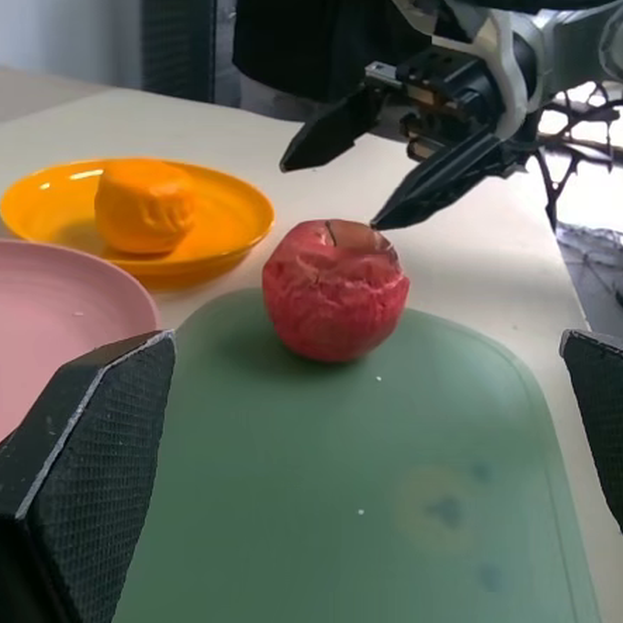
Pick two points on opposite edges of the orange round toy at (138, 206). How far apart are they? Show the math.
Real size ≈ 6.2 cm
Endpoints: (94, 206), (193, 206)
Size in the image = 193 - 94 = 99 px
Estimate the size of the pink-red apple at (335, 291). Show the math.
Real size ≈ 7.5 cm
Endpoints: (305, 223), (364, 354)
Size in the image = √((364 - 305)² + (354 - 223)²) = 144 px
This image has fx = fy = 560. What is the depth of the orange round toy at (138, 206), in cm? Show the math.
Distance = focal length · real size / size in the image = 560 · 6.2 / 99 = 35.1 cm
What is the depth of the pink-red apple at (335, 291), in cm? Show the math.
Distance = focal length · real size / size in the image = 560 · 7.5 / 144 = 29.2 cm
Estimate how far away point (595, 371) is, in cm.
9.0
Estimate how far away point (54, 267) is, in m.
0.326
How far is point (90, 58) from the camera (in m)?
1.036
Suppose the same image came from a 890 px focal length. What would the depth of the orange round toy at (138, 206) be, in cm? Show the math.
Distance = focal length · real size / size in the image = 890 · 6.2 / 99 = 55.7 cm
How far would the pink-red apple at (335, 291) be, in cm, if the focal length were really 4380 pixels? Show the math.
Distance = focal length · real size / size in the image = 4380 · 7.5 / 144 = 228.1 cm
